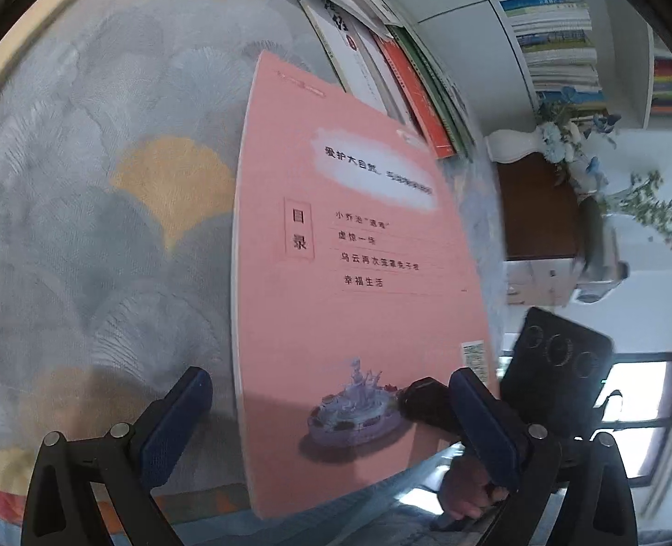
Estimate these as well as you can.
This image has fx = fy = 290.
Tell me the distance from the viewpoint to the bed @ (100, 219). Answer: It's 0.085 m away.
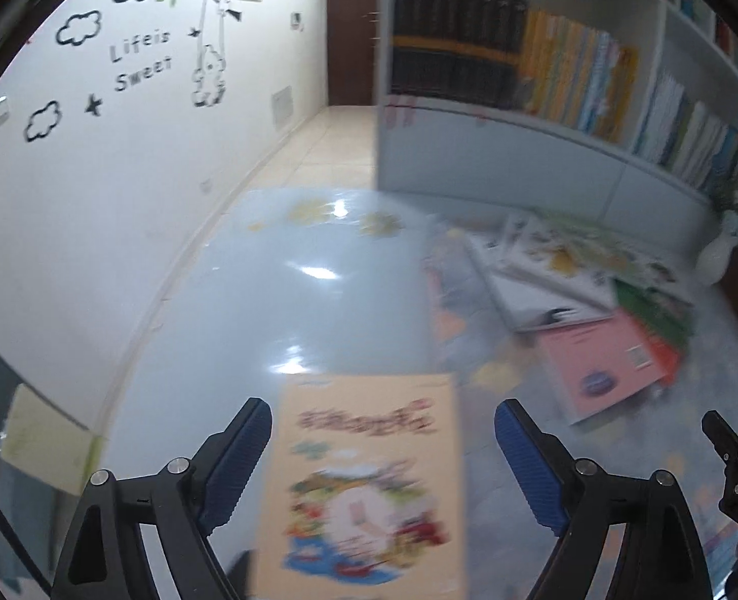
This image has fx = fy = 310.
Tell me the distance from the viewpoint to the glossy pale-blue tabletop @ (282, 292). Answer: It's 0.380 m away.
